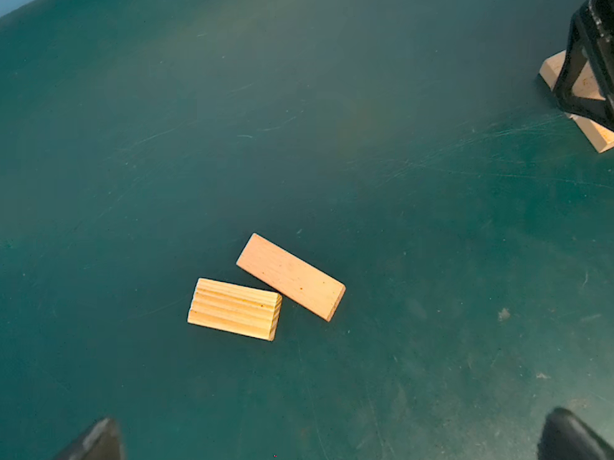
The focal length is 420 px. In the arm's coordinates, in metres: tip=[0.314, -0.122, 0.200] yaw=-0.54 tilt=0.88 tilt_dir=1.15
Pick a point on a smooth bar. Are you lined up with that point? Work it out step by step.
Smooth bar: pixel (291, 277)
Where the gripper would land if lowered straight down: (365, 405)
Error right in the picture ≈ -0.046 m
Error up in the picture ≈ 0.075 m
Picture right, in the arm's axes = (cos(yaw), sin(yaw)) = (cos(-0.54), sin(-0.54)) = (0.858, -0.514)
Picture up, in the arm's axes = (-sin(yaw), cos(yaw)) = (0.514, 0.858)
Move = error right × picture right + error up × picture up = -0.046 × (0.858, -0.514) + 0.075 × (0.514, 0.858) = (-0.001, 0.088) m
New position = tip + move = (0.314, -0.122) + (-0.001, 0.088) = (0.313, -0.034) m
Distance to move = √((-0.001)² + 0.088²) = 0.088 m
Lined up (within 0.02 m)? 0.088 ≥ 0.02, so no
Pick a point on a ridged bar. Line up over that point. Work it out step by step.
Ridged bar: pixel (235, 308)
Where the gripper would land if lowered straight down: (365, 405)
Error right in the picture ≈ -0.086 m
Error up in the picture ≈ 0.057 m
Picture right, in the arm's axes = (cos(yaw), sin(yaw)) = (cos(-0.54), sin(-0.54)) = (0.858, -0.514)
Picture up, in the arm's axes = (-sin(yaw), cos(yaw)) = (0.514, 0.858)
Move = error right × picture right + error up × picture up = -0.086 × (0.858, -0.514) + 0.057 × (0.514, 0.858) = (-0.044, 0.093) m
New position = tip + move = (0.314, -0.122) + (-0.044, 0.093) = (0.270, -0.029) m
Distance to move = √((-0.044)² + 0.093²) = 0.103 m
Lined up before the move (within 0.02 m)? 0.103 ≥ 0.02, so no
